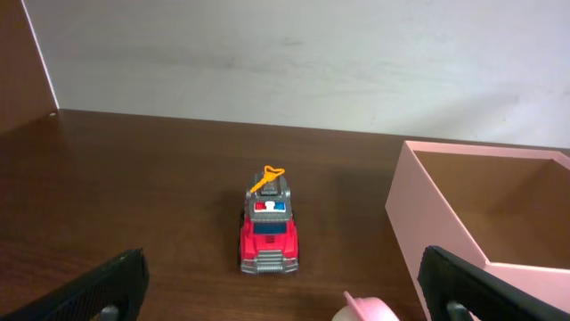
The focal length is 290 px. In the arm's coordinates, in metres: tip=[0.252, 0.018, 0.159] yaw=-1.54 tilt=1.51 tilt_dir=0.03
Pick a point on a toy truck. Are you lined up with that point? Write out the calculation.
Toy truck: pixel (268, 231)
Where the gripper would land if it went straight down: below the picture
Error right in the picture ≈ -0.010 m
Error up in the picture ≈ 0.144 m
Picture right, in the arm's axes = (cos(yaw), sin(yaw)) = (cos(-1.54), sin(-1.54)) = (0.031, -1.000)
Picture up, in the arm's axes = (-sin(yaw), cos(yaw)) = (1.000, 0.031)
Move = error right × picture right + error up × picture up = -0.010 × (0.031, -1.000) + 0.144 × (1.000, 0.031) = (0.144, 0.014) m
Target = tip + move = (0.252, 0.018) + (0.144, 0.014) = (0.396, 0.032) m
Distance to move = √(0.144² + 0.014²) = 0.145 m
Lined up (within 0.02 m)? 0.145 ≥ 0.02, so no
